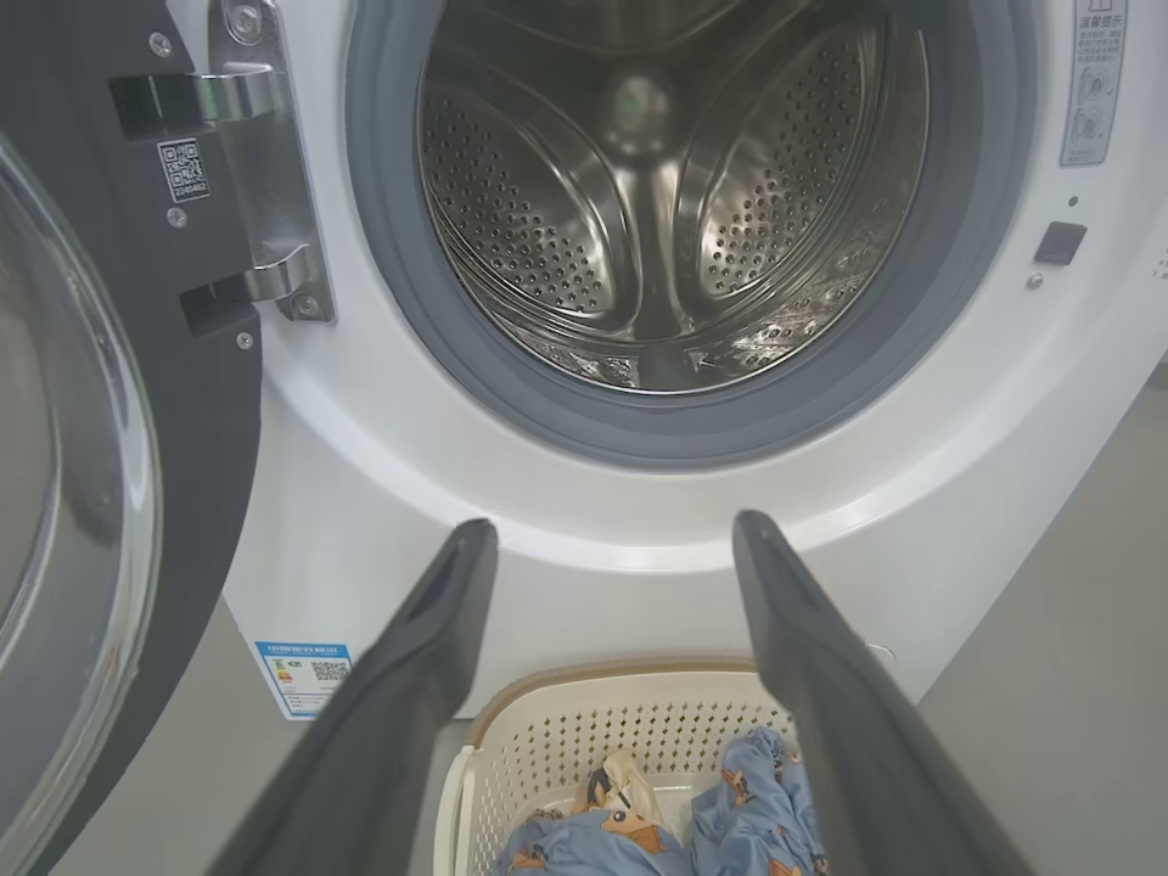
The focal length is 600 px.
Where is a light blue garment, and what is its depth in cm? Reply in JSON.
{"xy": [596, 843], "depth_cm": 38.8}
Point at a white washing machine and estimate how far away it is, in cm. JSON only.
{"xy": [596, 271], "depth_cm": 61.1}
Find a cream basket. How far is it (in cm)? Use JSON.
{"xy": [666, 709], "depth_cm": 47.3}
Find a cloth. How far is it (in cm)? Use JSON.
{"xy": [758, 835], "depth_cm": 40.2}
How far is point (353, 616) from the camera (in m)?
0.418
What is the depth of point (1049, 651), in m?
0.647
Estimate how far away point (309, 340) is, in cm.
30.4
